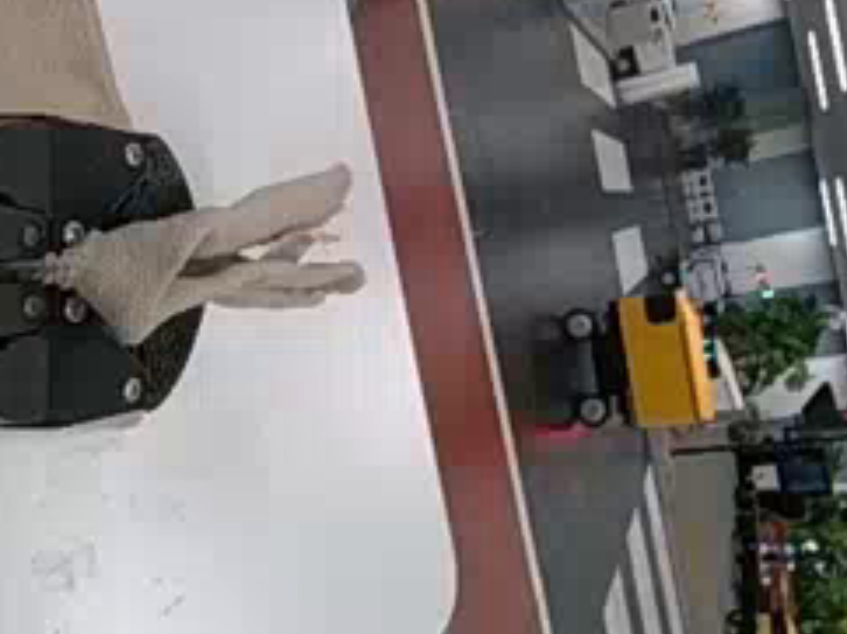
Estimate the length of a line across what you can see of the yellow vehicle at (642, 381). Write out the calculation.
Actual size ≈ 68.4 cm
Edges: (633, 300), (648, 426)
Apparent size = √((648 − 633)² + (426 − 300)²) = 127 px
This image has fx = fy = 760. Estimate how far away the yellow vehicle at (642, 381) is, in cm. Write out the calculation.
Depth = focal length × actual size ÷ apparent size = 760 × 68.4 ÷ 127 = 409.3 cm
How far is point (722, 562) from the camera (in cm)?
902.1
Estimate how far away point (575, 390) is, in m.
4.63
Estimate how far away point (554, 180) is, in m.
5.12
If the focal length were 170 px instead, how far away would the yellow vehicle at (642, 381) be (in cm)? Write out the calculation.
Depth = focal length × actual size ÷ apparent size = 170 × 68.4 ÷ 127 = 91.6 cm
